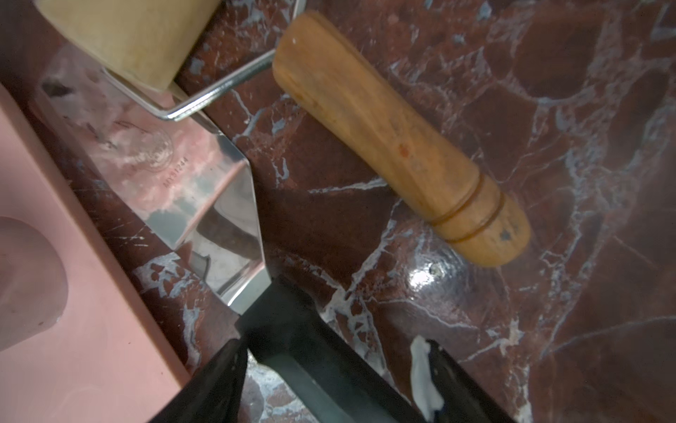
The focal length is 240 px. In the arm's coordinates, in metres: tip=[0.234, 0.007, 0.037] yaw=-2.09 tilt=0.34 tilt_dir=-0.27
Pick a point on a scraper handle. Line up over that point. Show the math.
Scraper handle: pixel (322, 71)
Spot straight below the gripper: (336, 307)
Offset right in the image ≈ -0.005 m
Offset up in the image ≈ 0.098 m
Image right, in the arm's axes = (cos(yaw), sin(yaw)) = (cos(-2.09), sin(-2.09)) = (-0.496, -0.868)
Image up, in the arm's axes = (-sin(yaw), cos(yaw)) = (0.868, -0.496)
Move = offset right · image right + offset up · image up = -0.005 · (-0.496, -0.868) + 0.098 · (0.868, -0.496) = (0.088, -0.044) m
Target = tip + move = (0.234, 0.007) + (0.088, -0.044) = (0.322, -0.037) m
Distance to move = √(0.088² + (-0.044)²) = 0.098 m
Lined up before moving (within 0.02 m)? 0.098 ≥ 0.02, so no
